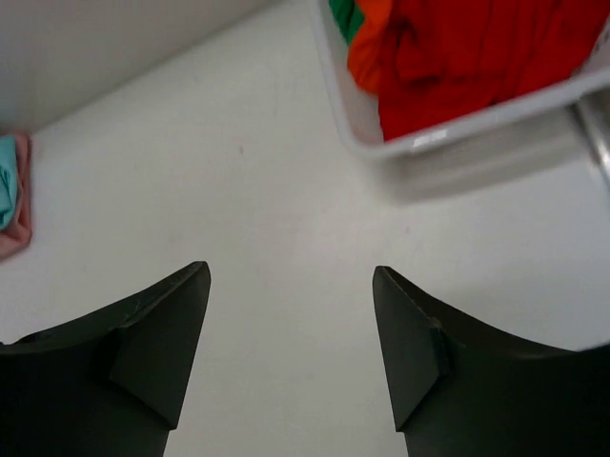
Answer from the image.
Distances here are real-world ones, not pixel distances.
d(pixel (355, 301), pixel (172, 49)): 19.6 inches
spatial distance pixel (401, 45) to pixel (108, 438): 15.5 inches
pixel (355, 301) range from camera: 17.7 inches
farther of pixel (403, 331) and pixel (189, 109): pixel (189, 109)
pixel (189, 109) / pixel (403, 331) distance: 23.4 inches
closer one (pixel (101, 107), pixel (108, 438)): pixel (108, 438)
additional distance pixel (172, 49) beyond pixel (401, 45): 9.4 inches
